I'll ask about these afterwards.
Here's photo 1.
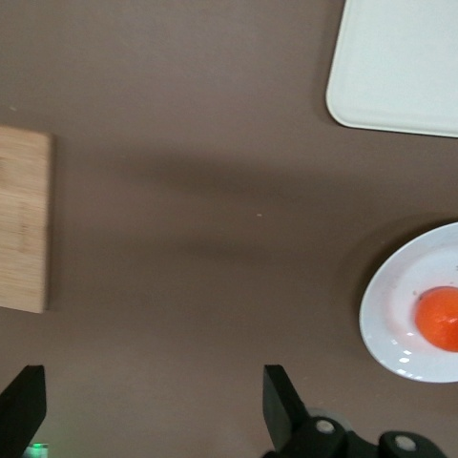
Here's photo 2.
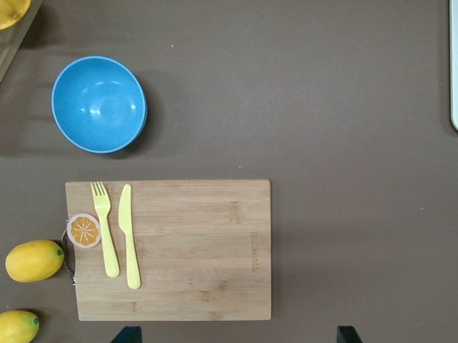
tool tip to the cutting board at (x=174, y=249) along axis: 0.375 m
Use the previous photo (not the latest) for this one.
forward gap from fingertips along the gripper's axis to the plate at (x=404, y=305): 0.298 m
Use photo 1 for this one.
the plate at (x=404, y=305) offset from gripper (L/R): Right by 0.297 m
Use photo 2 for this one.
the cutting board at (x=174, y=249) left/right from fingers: Left by 0.132 m
